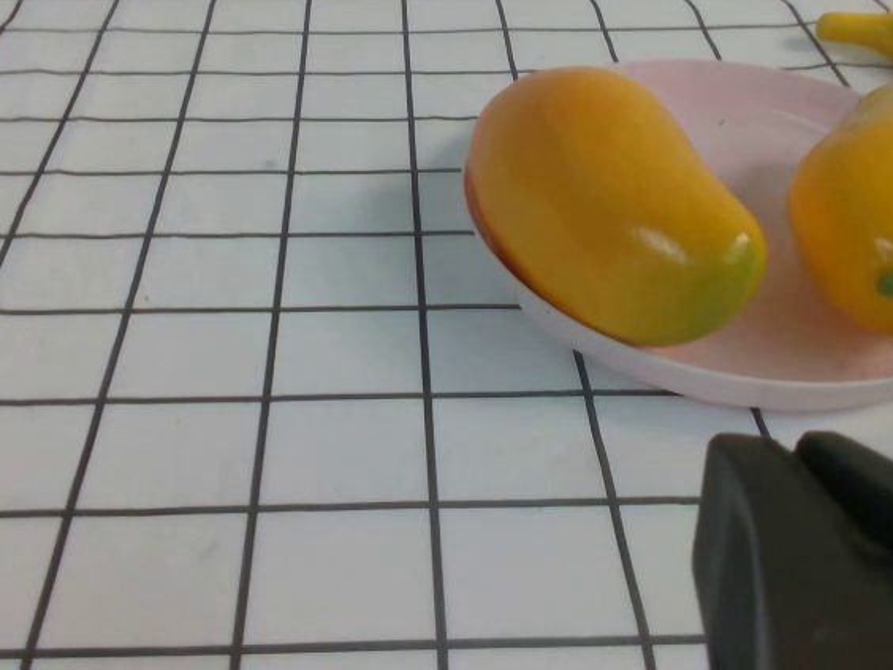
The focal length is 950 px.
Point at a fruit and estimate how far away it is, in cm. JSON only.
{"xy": [596, 198], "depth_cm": 26.7}
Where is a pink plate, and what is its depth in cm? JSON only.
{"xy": [789, 354], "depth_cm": 29.7}
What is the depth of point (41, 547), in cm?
24.9
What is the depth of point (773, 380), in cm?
26.8
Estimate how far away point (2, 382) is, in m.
0.292
